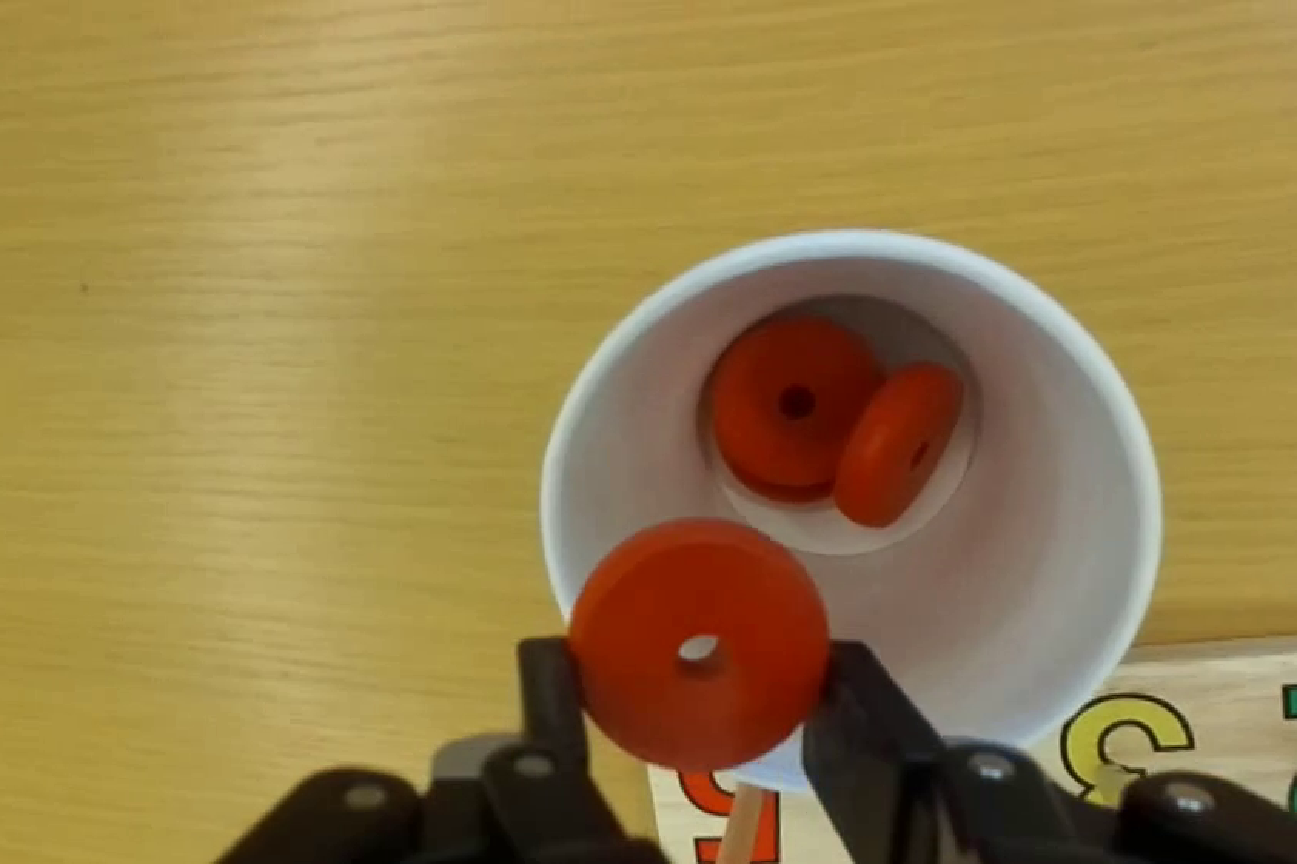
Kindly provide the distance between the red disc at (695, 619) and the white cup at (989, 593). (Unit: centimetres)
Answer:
Looks like 7.7 centimeters.
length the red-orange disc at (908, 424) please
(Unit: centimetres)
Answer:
Somewhere around 3.5 centimeters.
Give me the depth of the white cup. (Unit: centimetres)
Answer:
Depth: 20.6 centimeters.
